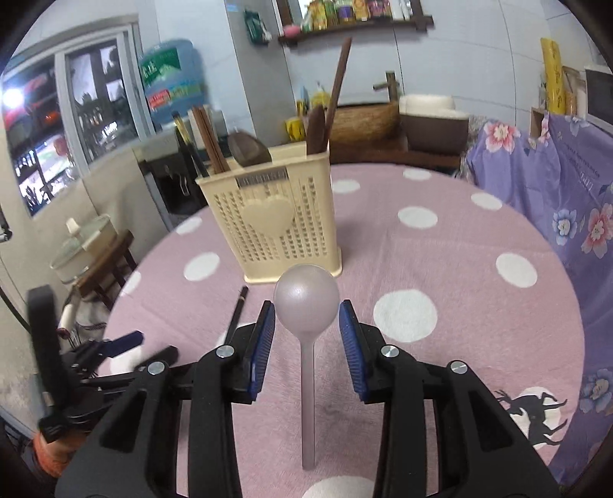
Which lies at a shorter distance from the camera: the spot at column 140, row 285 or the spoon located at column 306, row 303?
the spoon located at column 306, row 303

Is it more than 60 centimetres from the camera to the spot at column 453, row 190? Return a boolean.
false

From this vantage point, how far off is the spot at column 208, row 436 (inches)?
1.6 inches

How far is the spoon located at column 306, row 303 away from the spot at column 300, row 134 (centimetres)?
112.3 centimetres

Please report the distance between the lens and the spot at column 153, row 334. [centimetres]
26.3 centimetres

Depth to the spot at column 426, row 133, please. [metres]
0.578 metres

